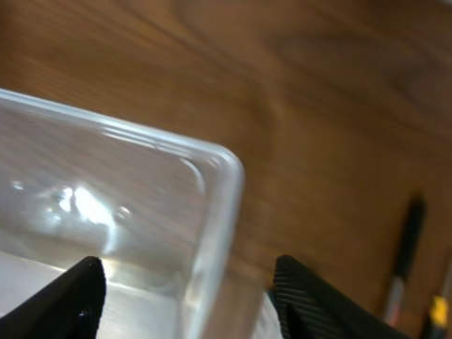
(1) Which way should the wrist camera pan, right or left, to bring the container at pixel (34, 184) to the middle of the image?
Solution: left
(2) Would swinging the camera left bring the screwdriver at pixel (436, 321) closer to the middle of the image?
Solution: no
